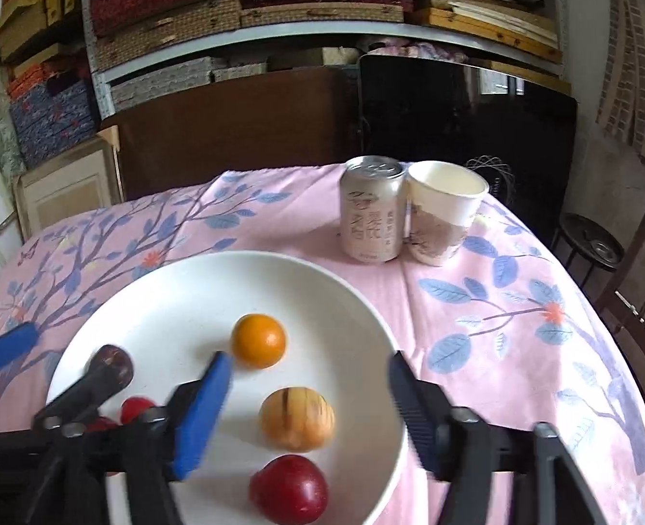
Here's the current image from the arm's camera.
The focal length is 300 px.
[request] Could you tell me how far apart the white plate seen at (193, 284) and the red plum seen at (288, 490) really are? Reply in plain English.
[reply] Looks like 194mm.
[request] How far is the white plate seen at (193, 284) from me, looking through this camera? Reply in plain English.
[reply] 247mm.
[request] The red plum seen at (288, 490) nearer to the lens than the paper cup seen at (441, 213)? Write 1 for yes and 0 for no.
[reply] 1
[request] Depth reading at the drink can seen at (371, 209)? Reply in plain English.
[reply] Its depth is about 249mm.
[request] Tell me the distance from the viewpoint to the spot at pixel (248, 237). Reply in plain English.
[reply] About 329mm from the camera.
